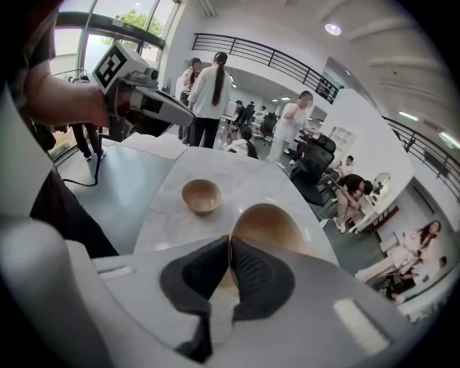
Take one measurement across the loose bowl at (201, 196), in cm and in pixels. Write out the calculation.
Physical span: about 11.4 cm
Opposite edges: (185, 204), (218, 187)
Apparent span = sqrt((218 - 185)^2 + (204 - 187)^2) = 37 px
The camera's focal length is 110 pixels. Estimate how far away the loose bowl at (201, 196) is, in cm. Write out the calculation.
Depth = focal length * physical span / apparent span = 110 * 11.4 / 37 = 33.9 cm
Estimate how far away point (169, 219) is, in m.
0.263
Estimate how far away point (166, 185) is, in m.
0.342
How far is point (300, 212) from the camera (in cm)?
44.9
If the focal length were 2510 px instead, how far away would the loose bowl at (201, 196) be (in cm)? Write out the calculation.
Depth = focal length * physical span / apparent span = 2510 * 11.4 / 37 = 773.4 cm
